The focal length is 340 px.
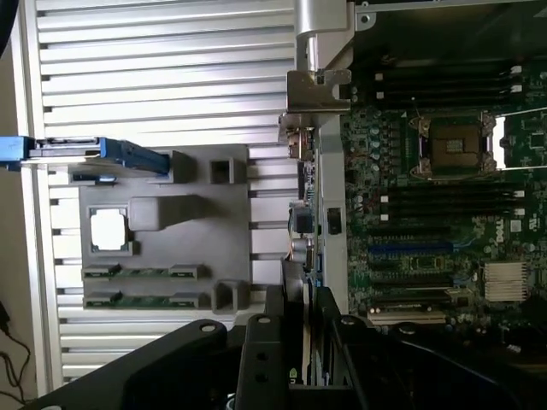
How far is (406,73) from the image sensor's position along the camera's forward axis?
381mm

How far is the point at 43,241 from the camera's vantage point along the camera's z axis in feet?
1.45

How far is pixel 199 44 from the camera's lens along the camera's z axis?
1.371 feet

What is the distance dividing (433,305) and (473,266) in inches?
2.53

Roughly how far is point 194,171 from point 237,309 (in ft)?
0.57

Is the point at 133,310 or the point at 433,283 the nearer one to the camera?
the point at 433,283

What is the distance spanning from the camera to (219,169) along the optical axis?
38.9cm

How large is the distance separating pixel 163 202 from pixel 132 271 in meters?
0.17

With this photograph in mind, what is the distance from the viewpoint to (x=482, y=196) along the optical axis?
1.247ft

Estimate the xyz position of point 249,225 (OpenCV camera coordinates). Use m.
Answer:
(-0.030, 0.020, 0.427)

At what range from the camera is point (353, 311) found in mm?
401

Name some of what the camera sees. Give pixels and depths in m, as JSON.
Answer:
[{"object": "grey holder", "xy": [197, 240], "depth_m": 0.422}]

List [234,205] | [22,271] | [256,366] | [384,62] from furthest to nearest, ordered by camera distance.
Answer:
[22,271]
[234,205]
[384,62]
[256,366]

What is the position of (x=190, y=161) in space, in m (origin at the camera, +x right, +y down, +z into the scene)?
(-0.103, -0.060, 0.419)

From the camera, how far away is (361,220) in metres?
0.40

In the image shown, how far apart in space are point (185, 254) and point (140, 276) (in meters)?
0.06

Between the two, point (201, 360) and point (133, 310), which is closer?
point (201, 360)

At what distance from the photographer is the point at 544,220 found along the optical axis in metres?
0.38
